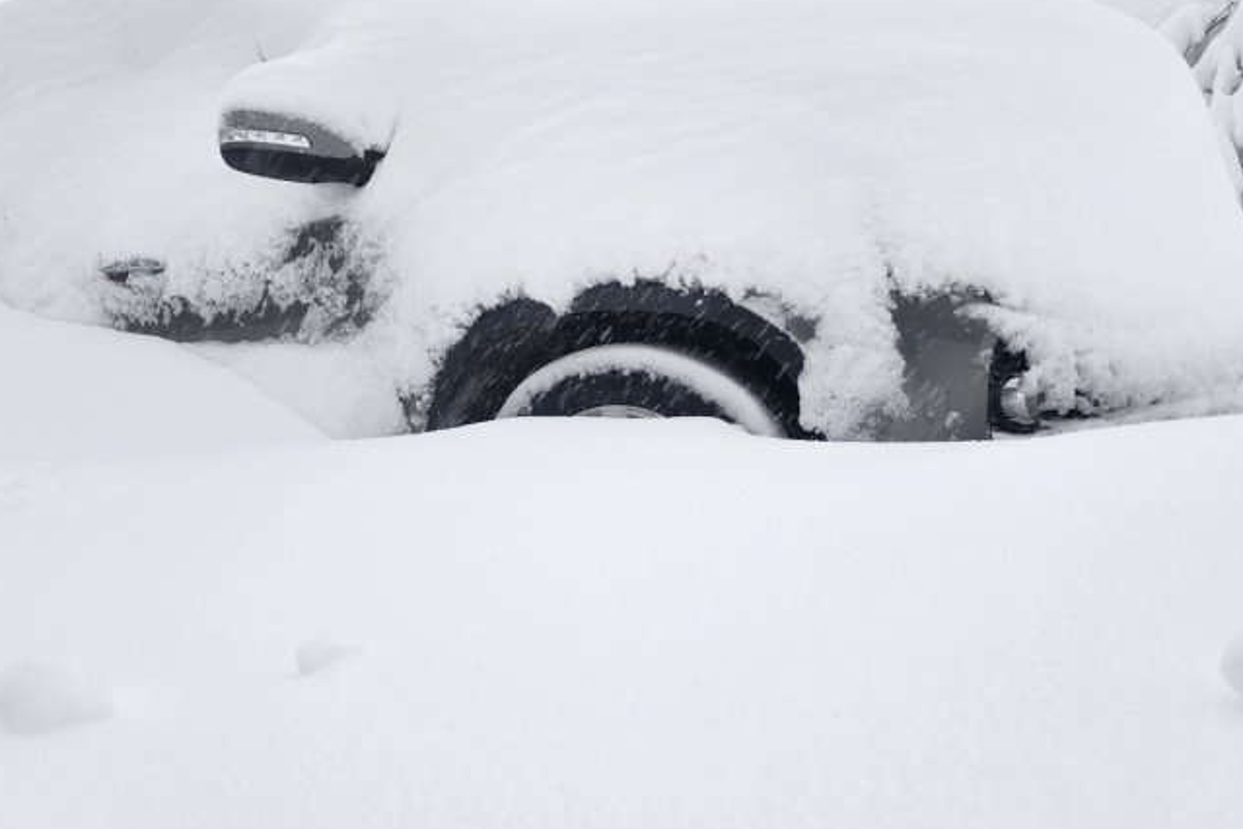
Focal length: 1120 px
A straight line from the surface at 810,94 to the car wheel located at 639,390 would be 0.8 meters long.
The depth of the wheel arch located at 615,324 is 2.5 meters.
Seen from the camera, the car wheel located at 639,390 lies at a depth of 2.5 meters.
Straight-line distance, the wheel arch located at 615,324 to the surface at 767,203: 0.4 meters.
